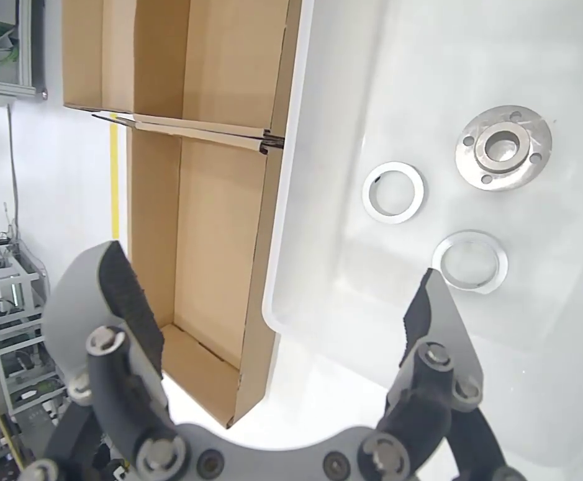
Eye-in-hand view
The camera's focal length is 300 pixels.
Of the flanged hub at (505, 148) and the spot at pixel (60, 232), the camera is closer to the flanged hub at (505, 148).
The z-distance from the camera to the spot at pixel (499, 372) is 228 mm.
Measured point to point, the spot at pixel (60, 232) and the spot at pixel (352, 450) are 3384 mm apart.
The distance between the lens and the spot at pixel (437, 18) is 224 mm.
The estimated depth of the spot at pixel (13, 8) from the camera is 2005 mm.
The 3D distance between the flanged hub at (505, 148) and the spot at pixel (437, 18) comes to 112 mm.
